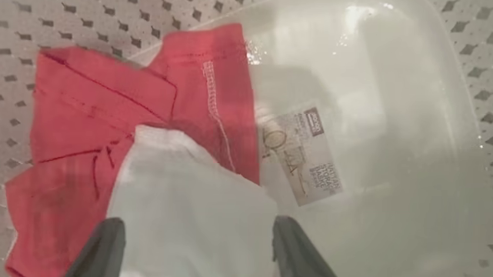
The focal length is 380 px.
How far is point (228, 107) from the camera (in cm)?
21.7
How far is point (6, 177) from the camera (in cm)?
20.7
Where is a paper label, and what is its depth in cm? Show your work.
Pixel: (293, 133)
Edges: (284, 114), (312, 202)
Span in the image = √((312 - 284)² + (202 - 114)²) = 92 px
Physical span ≈ 5.8 cm
Depth = focal length × physical span / span in the image = 380 × 5.8 / 92 = 24.0 cm
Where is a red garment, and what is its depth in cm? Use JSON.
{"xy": [101, 96], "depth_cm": 20.3}
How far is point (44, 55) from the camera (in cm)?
17.3
